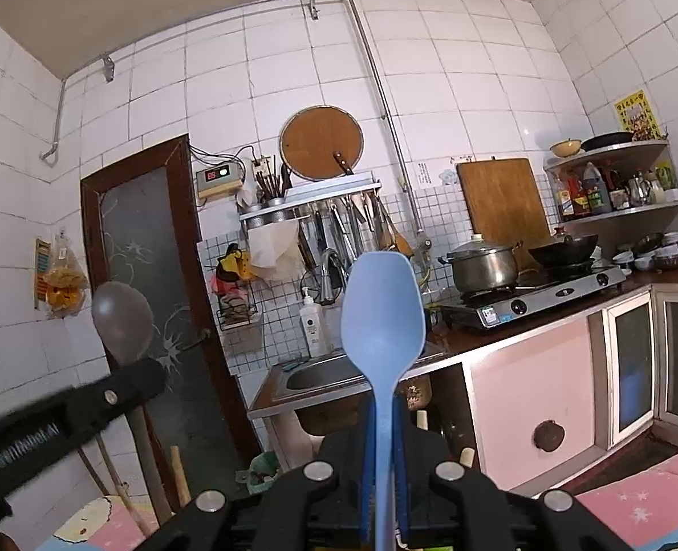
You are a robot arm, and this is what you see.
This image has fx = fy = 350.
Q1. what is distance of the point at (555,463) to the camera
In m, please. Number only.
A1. 1.01

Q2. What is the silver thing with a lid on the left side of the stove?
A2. It is a metal cooking pot.

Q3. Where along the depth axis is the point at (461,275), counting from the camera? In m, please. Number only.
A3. 1.20

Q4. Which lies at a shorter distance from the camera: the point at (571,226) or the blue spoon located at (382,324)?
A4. blue spoon located at (382,324)

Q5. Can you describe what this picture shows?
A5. A robot gripper holds up a light blue spoon in a white-tiled kitchen with a sink, a gas stove, hanging utensils and a dark-framed door.

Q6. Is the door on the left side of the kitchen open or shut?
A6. The door looks shut.

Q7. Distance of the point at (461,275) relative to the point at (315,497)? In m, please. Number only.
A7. 1.22

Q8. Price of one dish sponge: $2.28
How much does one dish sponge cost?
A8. One dish sponge costs $2.28.

